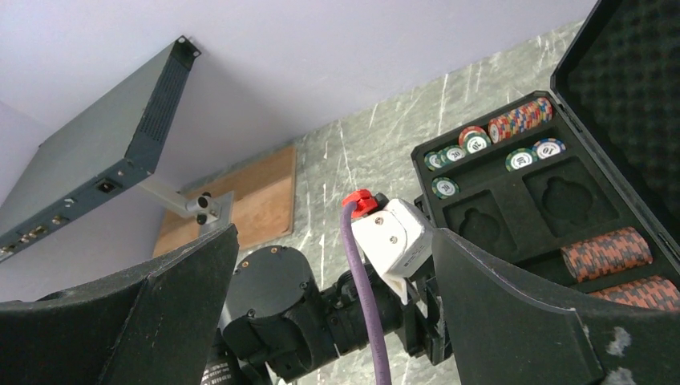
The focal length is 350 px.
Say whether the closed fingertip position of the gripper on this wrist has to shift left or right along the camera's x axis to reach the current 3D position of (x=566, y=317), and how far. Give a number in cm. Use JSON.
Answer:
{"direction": "right", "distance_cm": 4.3}

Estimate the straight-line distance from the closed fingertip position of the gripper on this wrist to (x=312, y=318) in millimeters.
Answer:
114

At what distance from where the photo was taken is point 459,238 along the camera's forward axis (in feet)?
0.408

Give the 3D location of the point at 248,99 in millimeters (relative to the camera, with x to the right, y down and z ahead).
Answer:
(-205, -190, 727)

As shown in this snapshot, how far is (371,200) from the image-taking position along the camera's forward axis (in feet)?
0.825

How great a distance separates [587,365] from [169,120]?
0.587m

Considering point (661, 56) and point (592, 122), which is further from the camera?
point (592, 122)

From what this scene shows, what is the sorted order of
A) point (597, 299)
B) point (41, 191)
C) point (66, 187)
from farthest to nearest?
point (41, 191) → point (66, 187) → point (597, 299)

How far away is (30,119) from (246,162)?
1.566 feet

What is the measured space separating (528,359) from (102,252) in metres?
0.973

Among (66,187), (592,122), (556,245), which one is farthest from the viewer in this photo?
(66,187)

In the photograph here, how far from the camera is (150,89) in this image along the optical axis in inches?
21.02

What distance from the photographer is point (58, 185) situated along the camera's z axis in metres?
0.537

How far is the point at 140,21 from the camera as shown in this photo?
23.04 inches

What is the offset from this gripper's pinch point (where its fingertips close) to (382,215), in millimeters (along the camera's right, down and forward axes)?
(31, -2, 91)

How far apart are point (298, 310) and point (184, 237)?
719 mm

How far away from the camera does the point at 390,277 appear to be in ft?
0.781

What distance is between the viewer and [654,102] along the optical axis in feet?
1.182

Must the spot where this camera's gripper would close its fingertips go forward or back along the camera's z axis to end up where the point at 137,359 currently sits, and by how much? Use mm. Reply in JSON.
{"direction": "back", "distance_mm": 70}

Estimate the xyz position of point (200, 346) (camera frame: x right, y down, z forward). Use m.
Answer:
(-0.047, 0.050, 0.112)

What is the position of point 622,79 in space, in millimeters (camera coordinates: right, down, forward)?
(317, -127, 394)

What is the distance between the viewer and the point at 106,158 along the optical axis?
478 millimetres

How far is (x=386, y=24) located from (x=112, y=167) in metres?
0.473

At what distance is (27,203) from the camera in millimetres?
579

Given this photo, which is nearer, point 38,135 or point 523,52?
point 523,52

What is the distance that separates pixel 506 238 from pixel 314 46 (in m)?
0.453
